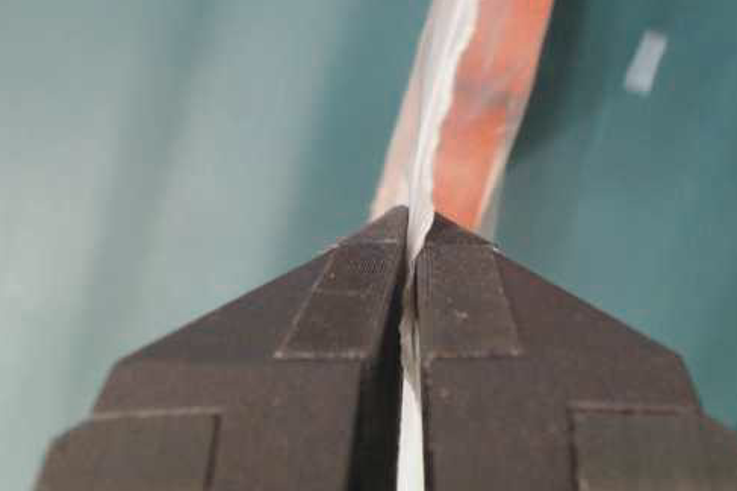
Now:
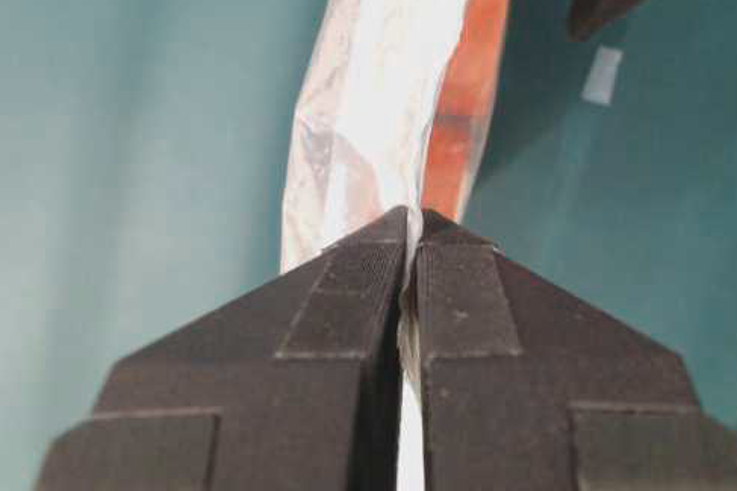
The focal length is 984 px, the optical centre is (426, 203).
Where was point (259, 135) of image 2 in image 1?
[303, 97]
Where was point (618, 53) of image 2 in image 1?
[662, 41]
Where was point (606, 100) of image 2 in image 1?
[646, 89]
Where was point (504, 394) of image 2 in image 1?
on the gripper
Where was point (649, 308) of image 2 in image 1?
[670, 296]
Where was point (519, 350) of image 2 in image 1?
on the gripper
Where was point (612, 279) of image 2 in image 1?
[635, 265]
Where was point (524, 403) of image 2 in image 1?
on the gripper
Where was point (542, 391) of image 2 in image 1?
on the gripper
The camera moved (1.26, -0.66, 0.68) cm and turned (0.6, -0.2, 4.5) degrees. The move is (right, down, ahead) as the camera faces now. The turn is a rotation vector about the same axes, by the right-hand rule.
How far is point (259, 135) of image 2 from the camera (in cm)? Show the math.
Match in image 1: (303, 97)
Lens distortion: small
Corrected for the turn = (303, 97) rotated by (-0.6, 0.2, -4.5) degrees = (299, 117)
Disparity in x = 299 - 259 = 40 px
Pixels from centre = 299 - 426 = -127 px
Depth = (focal length · move right - pixels from centre · move ahead) / disparity = (984 · 1.26 - (-127) · 0.68) / 40 = (1239.84 - (-86.36)) / 40 = 1326.2 / 40 = 33.2 cm
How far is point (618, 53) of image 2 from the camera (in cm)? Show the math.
Match in image 1: (662, 41)
Lens distortion: small
Corrected for the turn = (662, 41) rotated by (-0.6, 0.2, -4.5) degrees = (652, 33)
Disparity in x = 652 - 618 = 34 px
Pixels from centre = 652 - 426 = 226 px
Depth = (focal length · move right - pixels from centre · move ahead) / disparity = (984 · 1.26 - 226 · 0.68) / 34 = (1239.84 - 153.68) / 34 = 1086.16 / 34 = 31.9 cm
